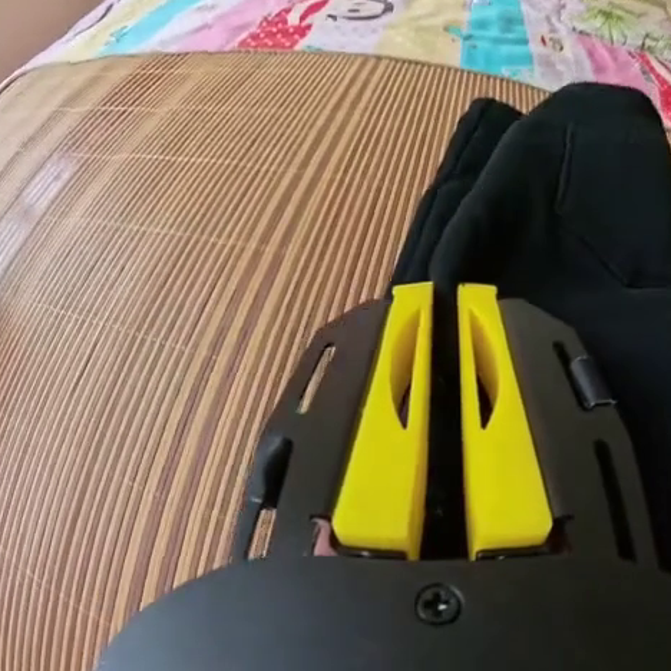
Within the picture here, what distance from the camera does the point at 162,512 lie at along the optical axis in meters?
0.22

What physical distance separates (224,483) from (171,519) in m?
0.04

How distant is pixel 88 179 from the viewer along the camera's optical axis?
0.37 metres

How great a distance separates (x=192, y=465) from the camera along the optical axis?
23.2 cm

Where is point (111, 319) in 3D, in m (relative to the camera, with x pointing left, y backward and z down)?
(0.168, -0.285, -0.009)

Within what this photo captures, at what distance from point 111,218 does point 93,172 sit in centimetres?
9.0

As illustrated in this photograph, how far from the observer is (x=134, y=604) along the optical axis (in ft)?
0.64

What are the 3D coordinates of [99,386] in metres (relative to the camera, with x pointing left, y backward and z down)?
(0.164, -0.261, 0.036)

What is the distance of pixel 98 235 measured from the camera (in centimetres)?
32.7

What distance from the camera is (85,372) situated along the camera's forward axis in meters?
0.27

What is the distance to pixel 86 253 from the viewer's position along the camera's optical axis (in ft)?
1.05

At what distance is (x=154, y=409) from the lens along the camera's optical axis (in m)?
0.25

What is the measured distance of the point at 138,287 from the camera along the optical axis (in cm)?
29.6

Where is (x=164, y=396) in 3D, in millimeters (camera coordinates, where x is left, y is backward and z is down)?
(111, -254, 39)
